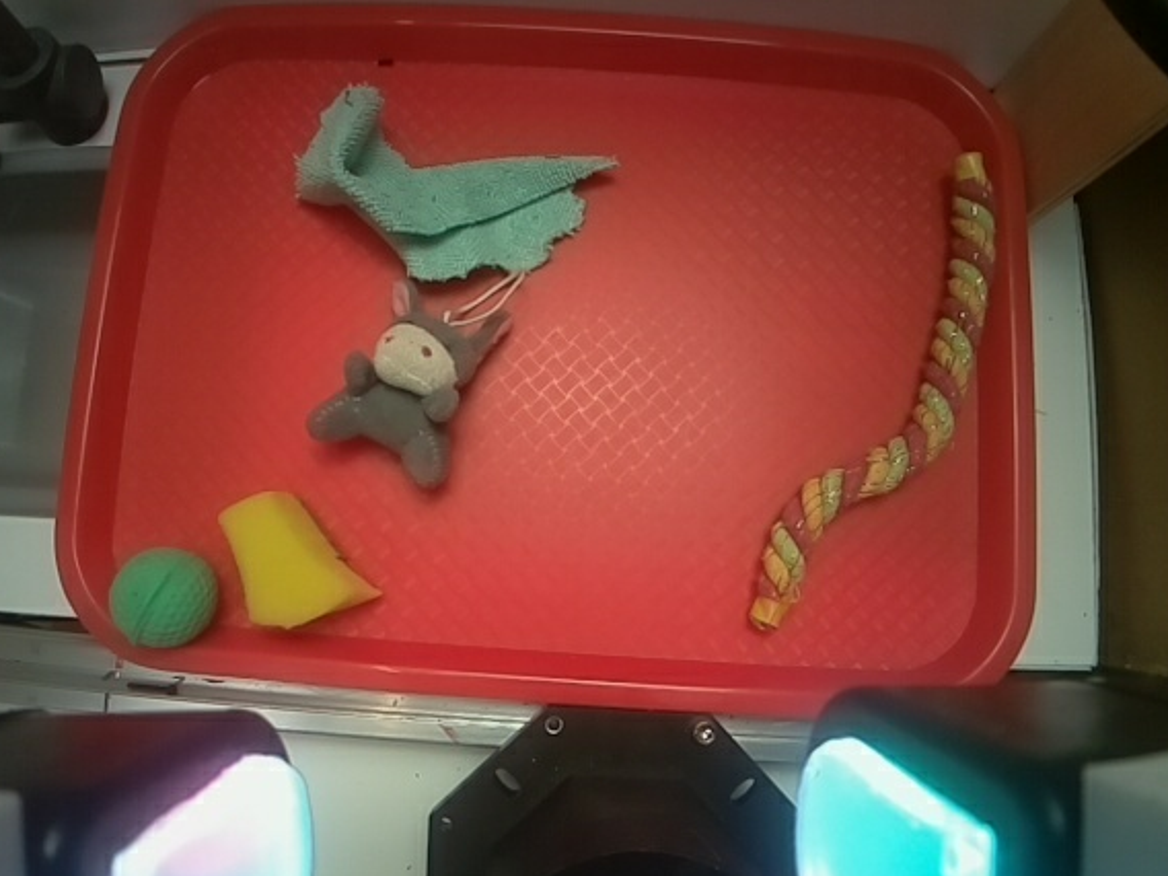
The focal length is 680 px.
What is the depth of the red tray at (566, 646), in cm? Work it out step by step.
Physical size ≈ 40.7 cm
Edges: (85, 326), (1029, 388)
Size in pixels = sqrt((1029 - 85)^2 + (388 - 326)^2) = 946 px
Distance from the camera = focal length * physical size / size in pixels = 680 * 40.7 / 946 = 29.3 cm
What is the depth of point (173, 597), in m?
0.261
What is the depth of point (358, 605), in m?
0.286
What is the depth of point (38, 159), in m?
0.310
